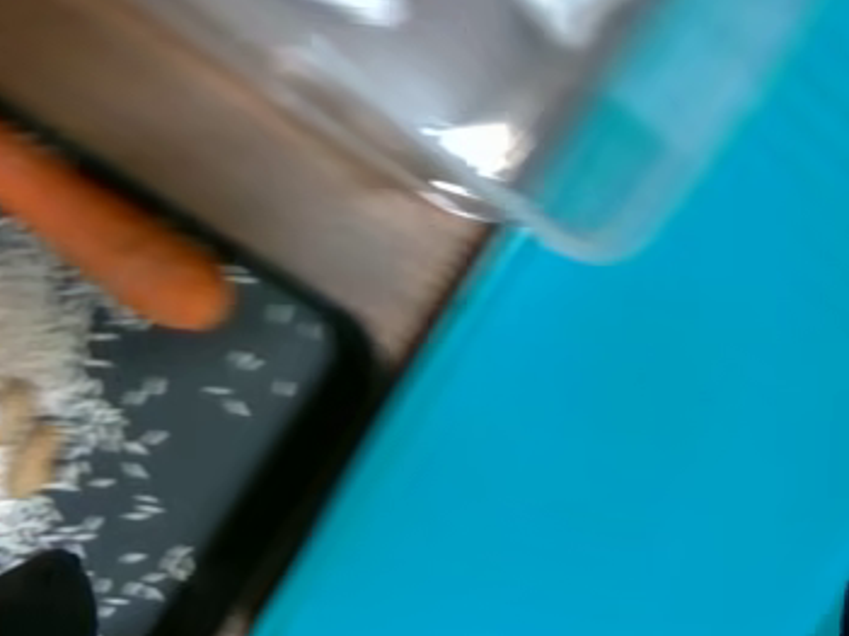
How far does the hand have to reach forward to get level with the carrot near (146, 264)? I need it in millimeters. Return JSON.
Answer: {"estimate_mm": 150}
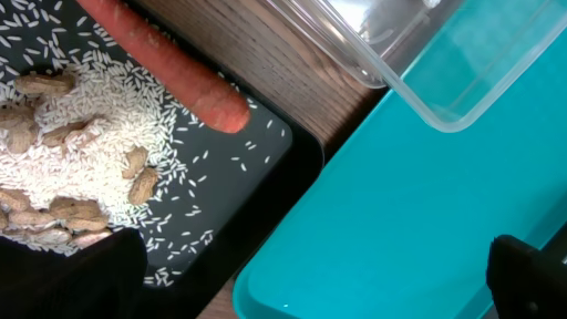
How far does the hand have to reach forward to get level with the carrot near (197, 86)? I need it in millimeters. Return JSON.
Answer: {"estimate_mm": 129}
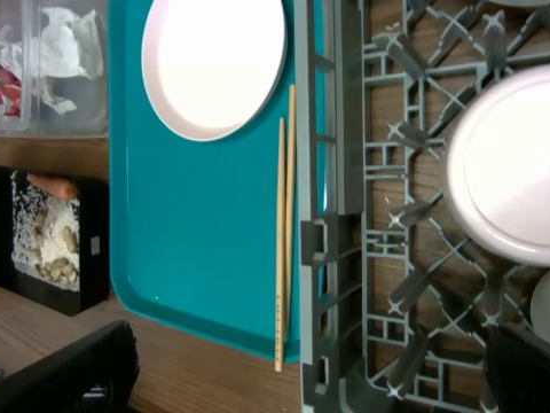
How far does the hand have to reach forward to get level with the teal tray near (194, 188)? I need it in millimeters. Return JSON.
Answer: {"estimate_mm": 311}
